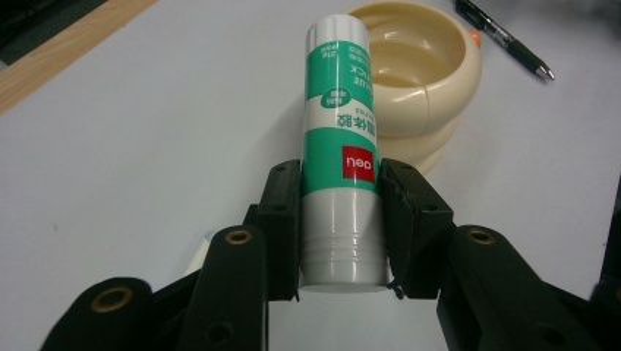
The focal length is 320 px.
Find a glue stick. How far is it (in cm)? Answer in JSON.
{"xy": [343, 247], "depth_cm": 8.7}
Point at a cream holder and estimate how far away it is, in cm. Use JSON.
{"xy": [425, 56], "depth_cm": 22.2}
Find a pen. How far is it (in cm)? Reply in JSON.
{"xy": [530, 65], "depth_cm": 29.9}
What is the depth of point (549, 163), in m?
0.253
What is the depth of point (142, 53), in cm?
34.2
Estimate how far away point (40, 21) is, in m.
1.436
